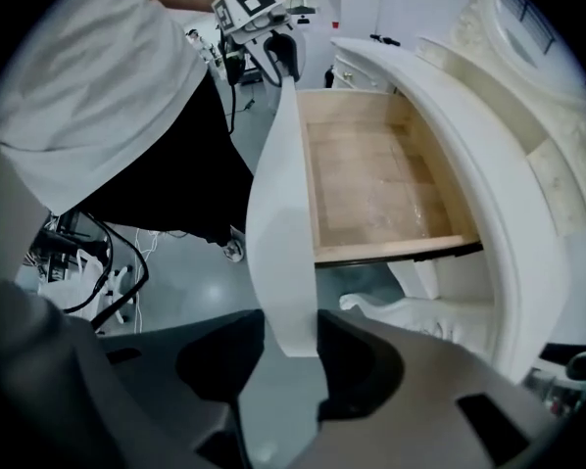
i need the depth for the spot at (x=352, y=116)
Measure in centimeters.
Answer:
Approximately 25.7 centimeters.
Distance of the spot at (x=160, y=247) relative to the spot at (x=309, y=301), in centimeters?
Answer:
roughly 138.0 centimeters
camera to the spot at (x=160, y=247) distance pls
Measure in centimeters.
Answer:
I'd say 95.2 centimeters.
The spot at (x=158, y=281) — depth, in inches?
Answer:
It's about 35.4 inches away.
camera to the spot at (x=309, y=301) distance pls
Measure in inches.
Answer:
3.8 inches from the camera.
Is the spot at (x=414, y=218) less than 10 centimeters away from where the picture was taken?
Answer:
no
